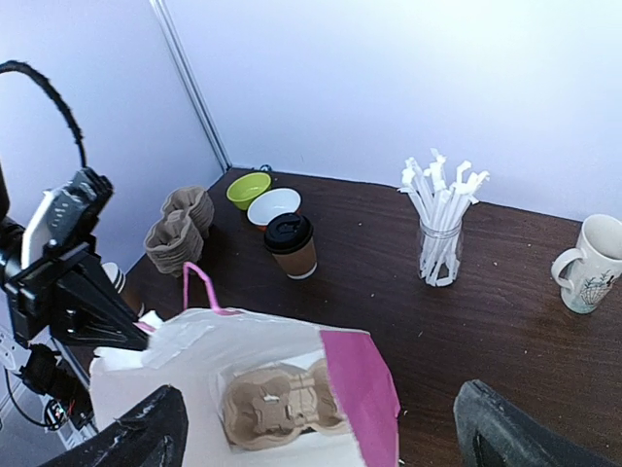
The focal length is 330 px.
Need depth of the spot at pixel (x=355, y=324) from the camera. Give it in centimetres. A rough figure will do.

51 cm.

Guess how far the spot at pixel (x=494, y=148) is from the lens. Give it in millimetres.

556 mm.

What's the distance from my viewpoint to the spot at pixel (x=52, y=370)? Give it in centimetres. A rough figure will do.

45 cm.

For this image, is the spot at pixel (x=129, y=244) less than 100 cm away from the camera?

Yes.

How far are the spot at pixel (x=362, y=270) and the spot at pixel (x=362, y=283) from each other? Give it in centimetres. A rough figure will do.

3 cm.

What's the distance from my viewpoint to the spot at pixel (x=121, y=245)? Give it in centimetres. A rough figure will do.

79 cm.

